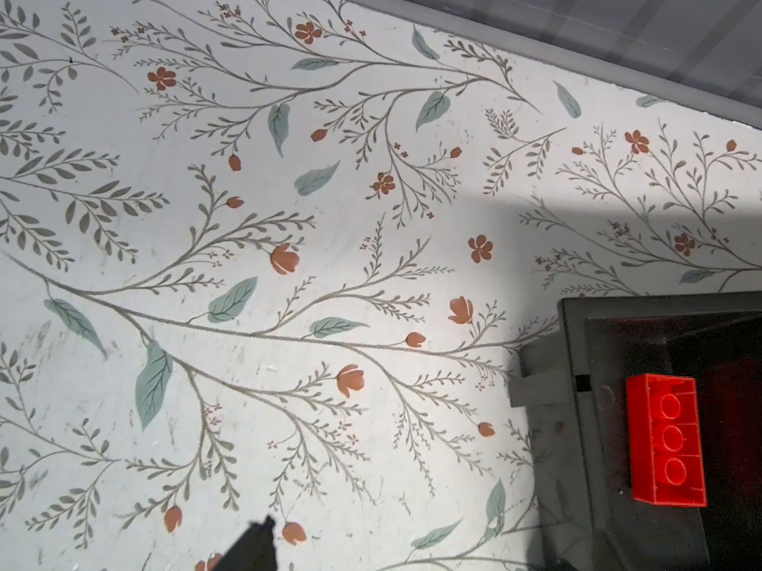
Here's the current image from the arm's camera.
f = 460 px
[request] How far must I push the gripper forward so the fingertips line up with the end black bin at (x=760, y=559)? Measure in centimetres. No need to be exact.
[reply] 8
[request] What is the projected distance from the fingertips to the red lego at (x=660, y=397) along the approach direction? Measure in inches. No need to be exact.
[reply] 5
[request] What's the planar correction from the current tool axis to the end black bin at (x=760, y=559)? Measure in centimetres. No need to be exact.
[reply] right: 16, down: 13
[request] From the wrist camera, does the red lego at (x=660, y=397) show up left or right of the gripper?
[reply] right
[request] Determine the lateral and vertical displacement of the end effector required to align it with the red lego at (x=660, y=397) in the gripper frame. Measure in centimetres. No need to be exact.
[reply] right: 13, down: 8
